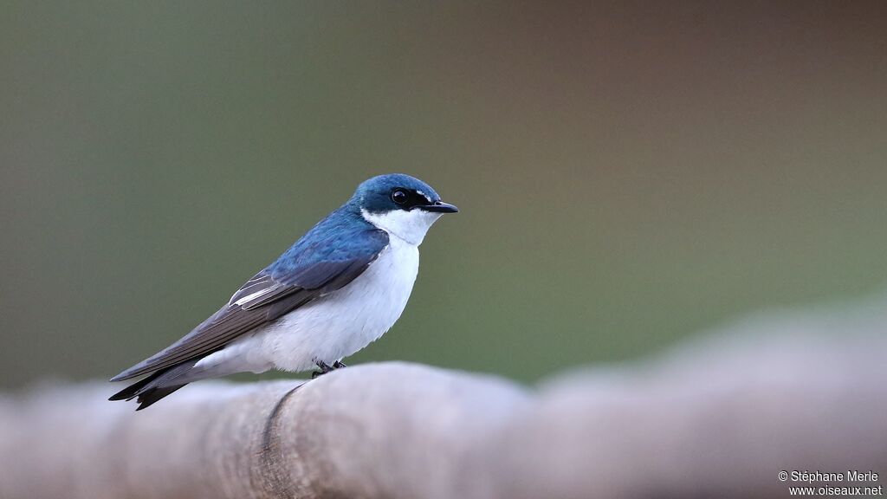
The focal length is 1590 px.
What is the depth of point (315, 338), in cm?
49.5
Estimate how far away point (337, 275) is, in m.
0.506
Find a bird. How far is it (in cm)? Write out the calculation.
Position in the image: (308, 295)
Opposite edges: (139, 407), (452, 205)
Size in the image = √((452 − 139)² + (407 − 205)²) = 373 px
True size ≈ 11.8 cm
Distance from the camera = focal length × true size / size in the image = 1590 × 11.8 / 373 = 50.3 cm
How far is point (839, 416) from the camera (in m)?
0.277
